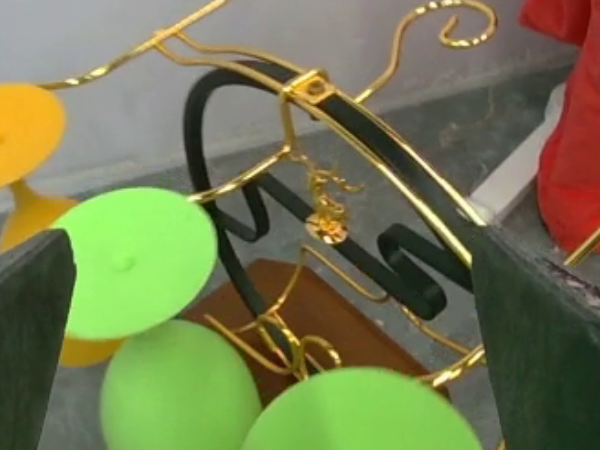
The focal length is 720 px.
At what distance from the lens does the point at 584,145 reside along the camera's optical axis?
519 mm

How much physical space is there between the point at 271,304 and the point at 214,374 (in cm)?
23.9

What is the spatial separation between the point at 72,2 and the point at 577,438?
53.6cm

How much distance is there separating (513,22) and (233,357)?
19.47 inches

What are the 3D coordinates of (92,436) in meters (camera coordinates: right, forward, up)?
(-0.149, 0.524, -0.150)

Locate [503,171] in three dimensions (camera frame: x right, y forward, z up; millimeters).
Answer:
(179, 632, 48)

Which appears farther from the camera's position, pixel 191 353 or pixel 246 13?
pixel 246 13

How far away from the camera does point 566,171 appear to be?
0.553m

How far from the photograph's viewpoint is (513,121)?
699 millimetres

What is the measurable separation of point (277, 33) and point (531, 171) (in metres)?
0.254

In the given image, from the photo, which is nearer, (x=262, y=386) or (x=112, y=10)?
(x=262, y=386)

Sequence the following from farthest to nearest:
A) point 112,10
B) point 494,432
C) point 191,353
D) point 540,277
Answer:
point 112,10
point 494,432
point 191,353
point 540,277

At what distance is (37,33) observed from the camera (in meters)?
0.558

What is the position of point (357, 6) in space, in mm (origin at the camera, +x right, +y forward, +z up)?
(51, 617, 193)

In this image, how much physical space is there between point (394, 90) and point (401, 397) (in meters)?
0.514

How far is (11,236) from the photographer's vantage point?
0.391 metres

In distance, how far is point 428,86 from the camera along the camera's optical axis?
0.718 meters

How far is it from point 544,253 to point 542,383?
1.686 ft

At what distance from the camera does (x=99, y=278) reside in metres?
0.277

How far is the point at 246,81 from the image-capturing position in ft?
1.111

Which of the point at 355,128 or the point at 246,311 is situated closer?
the point at 355,128

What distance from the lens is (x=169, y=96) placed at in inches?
25.07

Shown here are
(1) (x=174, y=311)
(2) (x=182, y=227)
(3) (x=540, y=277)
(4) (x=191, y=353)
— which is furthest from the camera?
(4) (x=191, y=353)
